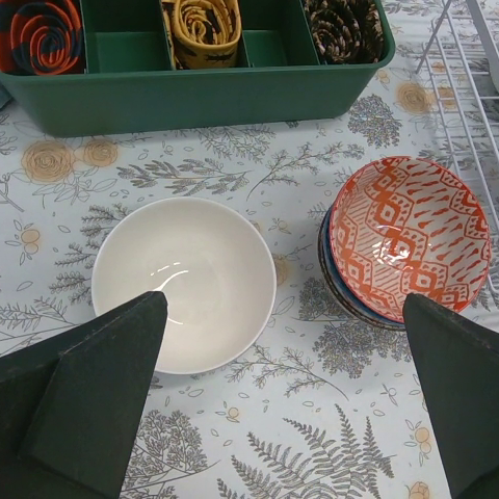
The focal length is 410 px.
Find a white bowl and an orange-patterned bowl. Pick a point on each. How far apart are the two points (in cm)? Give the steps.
White bowl: pixel (190, 248), depth ≈ 31.2 cm
Orange-patterned bowl: pixel (408, 231), depth ≈ 32.4 cm
Difference across the image ≈ 17.0 cm
Depth difference = 32.4 − 31.2 = 1.2 cm
Distance = √(difference across the image² + depth difference²) = √(17.0² + 1.2²) = 17.0 cm
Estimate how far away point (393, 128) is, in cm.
41.6
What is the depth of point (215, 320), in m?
0.304
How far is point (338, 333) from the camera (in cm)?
34.2
